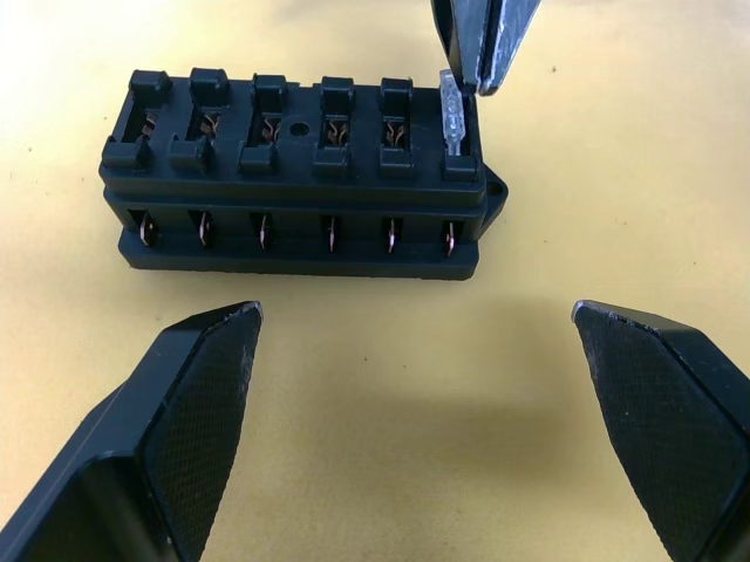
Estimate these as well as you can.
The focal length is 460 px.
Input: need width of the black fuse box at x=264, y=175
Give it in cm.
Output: Approximately 5 centimeters.
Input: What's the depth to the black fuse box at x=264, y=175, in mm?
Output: Approximately 103 millimeters.
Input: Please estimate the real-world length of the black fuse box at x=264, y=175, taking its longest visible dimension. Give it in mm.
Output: Approximately 101 millimeters.
